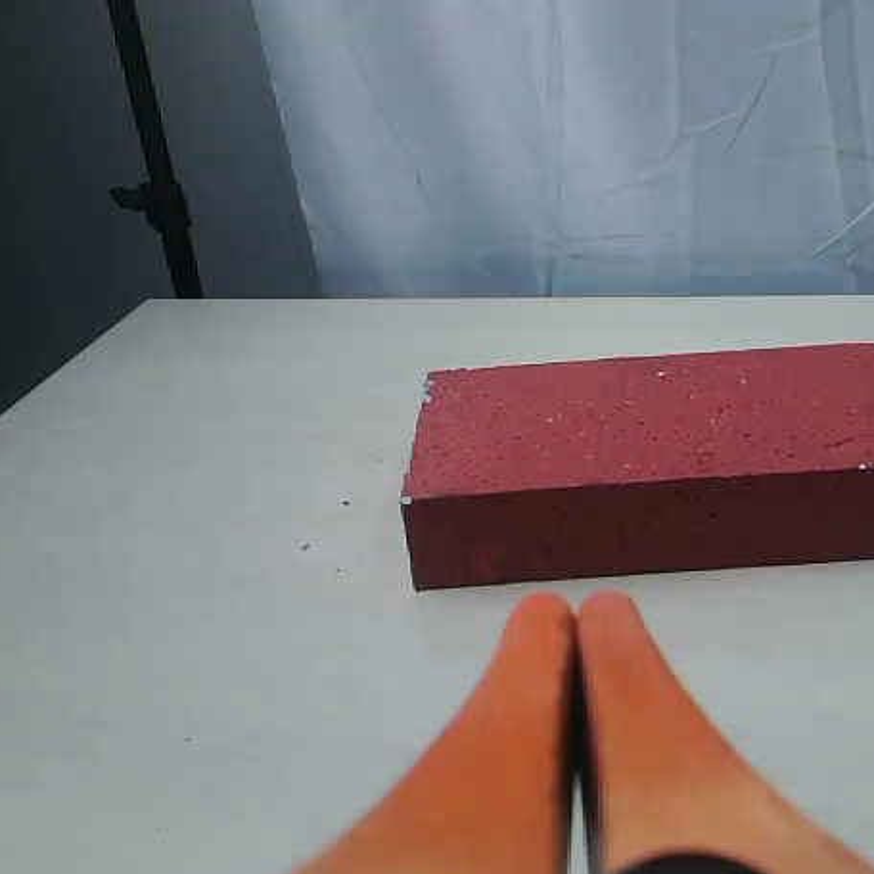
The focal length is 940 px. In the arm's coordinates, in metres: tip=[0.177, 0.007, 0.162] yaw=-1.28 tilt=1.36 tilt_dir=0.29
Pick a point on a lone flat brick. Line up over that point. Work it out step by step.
Lone flat brick: pixel (673, 462)
Where the gripper would land: below the picture
Gap right in the picture ≈ 0.043 m
Gap up in the picture ≈ 0.246 m
Picture right, in the arm's axes = (cos(yaw), sin(yaw)) = (cos(-1.28), sin(-1.28)) = (0.287, -0.958)
Picture up, in the arm's axes = (-sin(yaw), cos(yaw)) = (0.958, 0.287)
Move = gap right × picture right + gap up × picture up = 0.043 × (0.287, -0.958) + 0.246 × (0.958, 0.287) = (0.248, 0.029) m
New position = tip + move = (0.177, 0.007) + (0.248, 0.029) = (0.425, 0.036) m
Distance to move = √(0.248² + 0.029²) = 0.250 m
Lined up before moving (within 0.02 m)? 0.250 ≥ 0.02, so no
